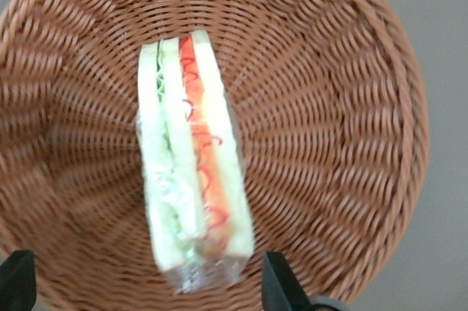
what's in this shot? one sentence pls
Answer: A plastic-wrapped sandwich with white bread and green and orange-red fillings lies in a round brown wicker basket, with dark gripper fingertips at the bottom edge.
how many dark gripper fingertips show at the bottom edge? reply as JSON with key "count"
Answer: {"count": 2}
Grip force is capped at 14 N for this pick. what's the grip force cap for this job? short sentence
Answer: The grip force cap is 14 N.
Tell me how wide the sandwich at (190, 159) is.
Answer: Roughly 5.1 cm.
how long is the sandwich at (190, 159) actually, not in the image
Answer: Looks like 14.9 cm.
